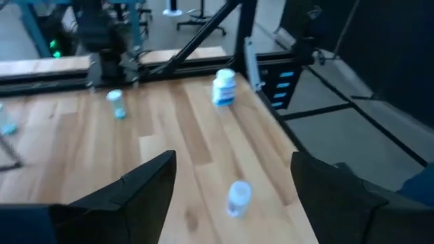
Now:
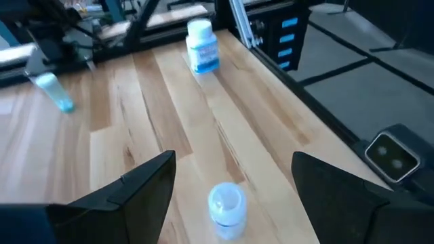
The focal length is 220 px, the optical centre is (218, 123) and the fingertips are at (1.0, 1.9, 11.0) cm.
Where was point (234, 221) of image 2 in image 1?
[244, 203]
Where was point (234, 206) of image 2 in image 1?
[246, 195]
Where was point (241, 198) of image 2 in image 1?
[249, 191]
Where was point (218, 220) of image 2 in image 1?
[234, 202]
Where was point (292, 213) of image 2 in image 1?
[275, 209]
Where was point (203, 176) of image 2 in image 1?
[221, 179]
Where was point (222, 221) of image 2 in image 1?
[237, 202]
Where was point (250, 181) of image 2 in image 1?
[250, 186]
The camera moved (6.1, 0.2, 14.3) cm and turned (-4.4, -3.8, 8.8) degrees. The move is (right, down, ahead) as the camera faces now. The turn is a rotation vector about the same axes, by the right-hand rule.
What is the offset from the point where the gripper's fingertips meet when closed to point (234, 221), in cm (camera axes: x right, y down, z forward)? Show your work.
In image 1: (244, 203)
Lens distortion: small
Corrected for the turn = (244, 203) rotated by (4.4, 3.8, -8.8) degrees = (269, 179)
Parallax in y = 179 − 221 = -42 px
Pixels from centre = 179 − 123 = 56 px
Depth = (focal length × move down − pixels from centre × move ahead) / parallax = (220 × 0.2 − 56 × 14.3) / (-42) = (44 − 800.8) / (-42) = -756.8 / (-42) = 18.0 cm
Right of the camera = (x − centre x) × depth / focal length = (234 − 218) × 18.0 / 220 = 1.3 cm
Down from the camera = (y − centre y) × depth / focal length = (221 − 123) × 18.0 / 220 = 8.0 cm
Offset = (right, down, depth) − fingertips = (1.3, 8.0, 18.0) − (1.0, 1.9, 11.0) = (0.3, 6.1, 7.0) cm
Between the fingers? no
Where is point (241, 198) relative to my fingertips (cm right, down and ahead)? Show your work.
In image 1: (249, 191)
Lens distortion: small
Corrected for the turn = (249, 191) rotated by (4.4, 3.8, -8.8) degrees = (272, 167)
Parallax in x = 272 − 241 = 31 px
Pixels from centre = 272 − 218 = 54 px
Depth = (focal length × move right − pixels from centre × move ahead) / parallax = (220 × 6.1 − 54 × 14.3) / 31 = (1342 − 772.2) / 31 = 569.8 / 31 = 18.4 cm
Right of the camera = (x − centre x) × depth / focal length = (241 − 218) × 18.4 / 220 = 1.9 cm
Down from the camera = (y − centre y) × depth / focal length = (198 − 123) × 18.4 / 220 = 6.3 cm
Offset = (right, down, depth) − fingertips = (1.9, 6.3, 18.4) − (1.0, 1.9, 11.0) = (0.9, 4.4, 7.4) cm
Between the fingers? no
